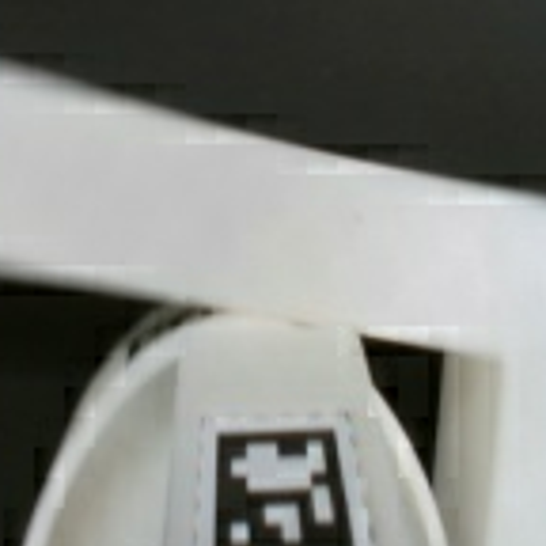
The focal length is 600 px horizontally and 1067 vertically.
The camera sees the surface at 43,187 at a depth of 11.9 cm.
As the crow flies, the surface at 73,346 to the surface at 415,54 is 9.7 cm.
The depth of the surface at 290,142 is 15.4 cm.
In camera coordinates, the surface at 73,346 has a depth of 15.0 cm.
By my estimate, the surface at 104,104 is 11.9 cm from the camera.
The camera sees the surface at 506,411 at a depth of 13.7 cm.
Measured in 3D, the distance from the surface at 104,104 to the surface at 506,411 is 9.5 cm.
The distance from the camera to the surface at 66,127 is 11.9 cm.
